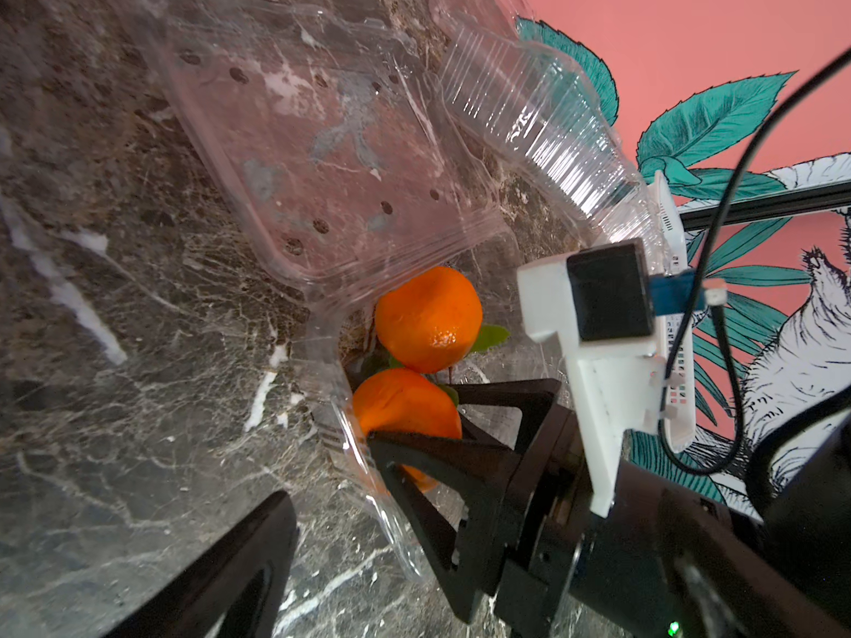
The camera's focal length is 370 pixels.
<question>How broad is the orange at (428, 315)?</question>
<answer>Approx. 5.4 cm.</answer>
